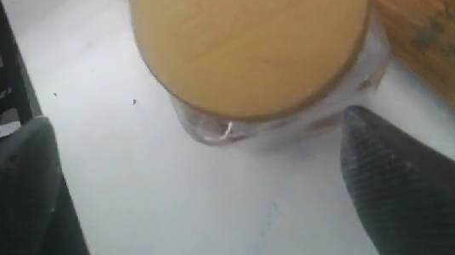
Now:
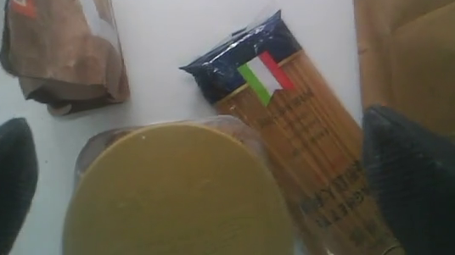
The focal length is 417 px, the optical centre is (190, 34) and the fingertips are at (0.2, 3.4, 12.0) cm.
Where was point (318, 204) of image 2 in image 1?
[436, 31]
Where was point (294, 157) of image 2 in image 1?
out of view
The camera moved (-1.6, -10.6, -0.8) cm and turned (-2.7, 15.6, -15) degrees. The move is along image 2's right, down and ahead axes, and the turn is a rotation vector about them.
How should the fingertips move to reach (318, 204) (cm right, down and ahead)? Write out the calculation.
Same point in image 1: (436, 31)
Lens distortion: small
Without the rotation = (436, 31) rotated by (2.7, -15.6, 15) degrees = (298, 56)
Disparity in y = 56 − 204 = -148 px
Pixels from centre = 56 − 34 = 22 px
Depth = (focal length × move down − pixels from centre × move ahead) ÷ disparity = (417 × (-10.6) − 22 × (-0.8)) ÷ (-148) = (-4420.2 − (-17.6)) ÷ (-148) = -4402.6 ÷ (-148) = 29.7 cm
Right of the camera = (x − centre x) × depth ÷ focal length = (318 − 190) × 29.7 ÷ 417 = 9.1 cm
Down from the camera = (y − centre y) × depth ÷ focal length = (204 − 34) × 29.7 ÷ 417 = 12.1 cm
From the fingertips = (right, down, depth) − fingertips = (9.1, 12.1, 29.7) − (0.2, 3.4, 12.0) = (8.9, 8.7, 17.7) cm
Between the fingers? no
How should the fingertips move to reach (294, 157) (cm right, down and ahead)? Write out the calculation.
Same point in image 1: out of view, so can't triangulate
Estimated depth ≈ 30.3 cm
Right of the camera = (x − centre x) × depth ÷ focal length = (294 − 190) × 30.3 ÷ 417 = 7.6 cm
Down from the camera = (y − centre y) × depth ÷ focal length = (157 − 34) × 30.3 ÷ 417 = 8.9 cm
From the fingertips = (right, down, depth) − fingertips = (7.6, 8.9, 30.3) − (0.2, 3.4, 12.0) = (7.4, 5.5, 18.3) cm
Between the fingers? no
